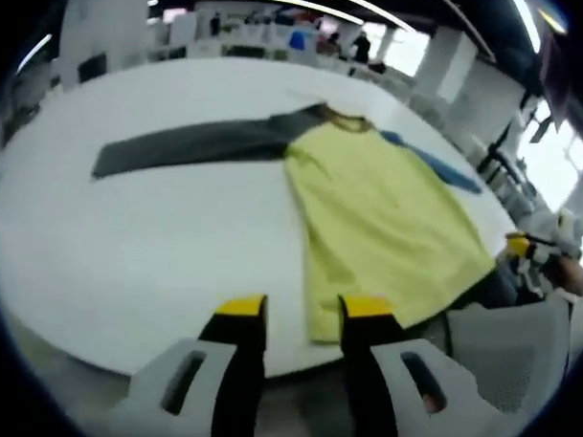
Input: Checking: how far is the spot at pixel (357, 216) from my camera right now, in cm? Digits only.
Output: 23.2
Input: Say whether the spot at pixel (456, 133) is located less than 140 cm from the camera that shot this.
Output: no
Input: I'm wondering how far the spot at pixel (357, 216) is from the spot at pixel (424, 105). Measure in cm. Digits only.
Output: 378.6
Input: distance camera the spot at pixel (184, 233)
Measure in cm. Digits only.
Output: 17.7
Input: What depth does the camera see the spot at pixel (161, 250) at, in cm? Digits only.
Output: 16.0
